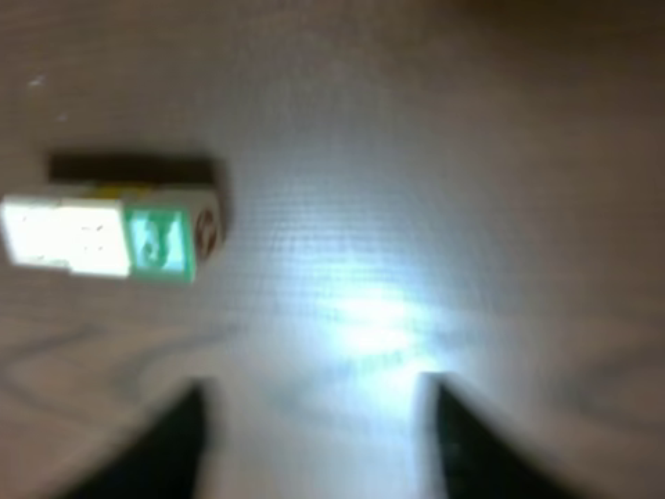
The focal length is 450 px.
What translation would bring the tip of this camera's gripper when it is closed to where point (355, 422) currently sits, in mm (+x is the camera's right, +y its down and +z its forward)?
(17, 56, 142)

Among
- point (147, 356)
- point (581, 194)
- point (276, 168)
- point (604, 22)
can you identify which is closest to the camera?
point (604, 22)

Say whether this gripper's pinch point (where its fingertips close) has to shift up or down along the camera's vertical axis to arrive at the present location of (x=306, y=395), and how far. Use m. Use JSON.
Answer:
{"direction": "down", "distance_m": 0.043}

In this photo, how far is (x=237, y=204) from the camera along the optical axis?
202mm

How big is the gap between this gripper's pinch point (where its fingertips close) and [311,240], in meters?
0.113

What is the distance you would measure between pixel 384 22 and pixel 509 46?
44 mm

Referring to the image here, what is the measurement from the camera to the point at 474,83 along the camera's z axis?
6.44 inches

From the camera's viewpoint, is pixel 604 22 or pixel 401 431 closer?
pixel 604 22

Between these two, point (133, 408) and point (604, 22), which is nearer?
point (604, 22)

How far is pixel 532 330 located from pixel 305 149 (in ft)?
0.405

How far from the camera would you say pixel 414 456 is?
23.8cm

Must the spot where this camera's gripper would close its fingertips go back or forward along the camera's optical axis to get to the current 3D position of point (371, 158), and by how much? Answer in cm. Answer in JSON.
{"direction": "forward", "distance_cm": 8.7}

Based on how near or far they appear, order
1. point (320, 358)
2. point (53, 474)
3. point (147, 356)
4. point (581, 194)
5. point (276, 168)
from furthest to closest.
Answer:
point (53, 474)
point (147, 356)
point (320, 358)
point (276, 168)
point (581, 194)

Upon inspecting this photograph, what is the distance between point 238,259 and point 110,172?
0.244ft

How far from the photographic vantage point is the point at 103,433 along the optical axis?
284 mm

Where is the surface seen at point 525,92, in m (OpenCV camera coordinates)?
(0.068, -0.056, 0.161)

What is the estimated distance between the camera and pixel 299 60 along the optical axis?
0.565 feet

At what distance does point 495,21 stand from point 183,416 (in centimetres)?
15.6

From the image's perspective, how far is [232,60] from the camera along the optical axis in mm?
177

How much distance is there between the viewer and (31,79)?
197mm

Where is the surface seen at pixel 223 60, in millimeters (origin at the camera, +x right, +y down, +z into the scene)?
(-44, -76, 178)

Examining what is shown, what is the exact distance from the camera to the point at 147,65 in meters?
0.185

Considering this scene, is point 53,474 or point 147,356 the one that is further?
point 53,474

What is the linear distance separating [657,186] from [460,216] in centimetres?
6.8

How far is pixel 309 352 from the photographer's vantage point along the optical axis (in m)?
0.226

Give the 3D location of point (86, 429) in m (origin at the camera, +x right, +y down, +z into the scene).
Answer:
(-0.162, 0.118, 0.286)

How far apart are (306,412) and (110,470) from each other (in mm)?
194
